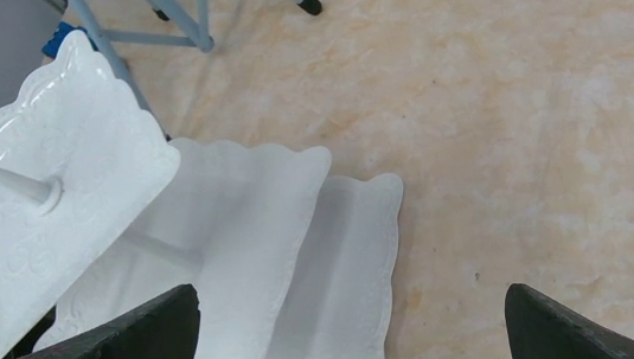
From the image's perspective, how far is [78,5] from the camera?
0.514m

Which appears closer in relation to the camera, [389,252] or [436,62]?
[389,252]

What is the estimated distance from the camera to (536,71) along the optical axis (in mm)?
468

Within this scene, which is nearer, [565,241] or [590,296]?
[590,296]

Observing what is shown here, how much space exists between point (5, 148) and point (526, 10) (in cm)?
45.5

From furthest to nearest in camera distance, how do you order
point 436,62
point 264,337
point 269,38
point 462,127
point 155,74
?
point 155,74 → point 269,38 → point 436,62 → point 462,127 → point 264,337

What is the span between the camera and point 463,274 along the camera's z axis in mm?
416

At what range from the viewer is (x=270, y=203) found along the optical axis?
354 mm

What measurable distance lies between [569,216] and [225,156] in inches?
10.90

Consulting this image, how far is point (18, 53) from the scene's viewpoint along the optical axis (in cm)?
89.3

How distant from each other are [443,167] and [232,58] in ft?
1.077

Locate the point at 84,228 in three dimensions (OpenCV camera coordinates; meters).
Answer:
(-0.108, 0.023, 0.250)

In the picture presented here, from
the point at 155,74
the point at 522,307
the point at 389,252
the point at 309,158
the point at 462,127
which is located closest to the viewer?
the point at 522,307

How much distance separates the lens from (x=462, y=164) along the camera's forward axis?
0.461 m

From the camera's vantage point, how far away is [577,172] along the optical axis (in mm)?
409

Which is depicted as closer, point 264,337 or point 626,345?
point 626,345

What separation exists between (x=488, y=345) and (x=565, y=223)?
0.384ft

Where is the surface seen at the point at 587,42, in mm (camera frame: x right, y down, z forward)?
(248, -126, 457)

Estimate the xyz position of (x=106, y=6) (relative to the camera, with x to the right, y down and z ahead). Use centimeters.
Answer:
(-32.8, -26.9, 85.9)

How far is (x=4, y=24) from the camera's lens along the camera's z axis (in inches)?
34.50

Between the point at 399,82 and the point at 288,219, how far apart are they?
10.10 inches

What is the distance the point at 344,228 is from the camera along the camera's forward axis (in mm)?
479

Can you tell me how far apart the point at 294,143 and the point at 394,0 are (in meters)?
0.198
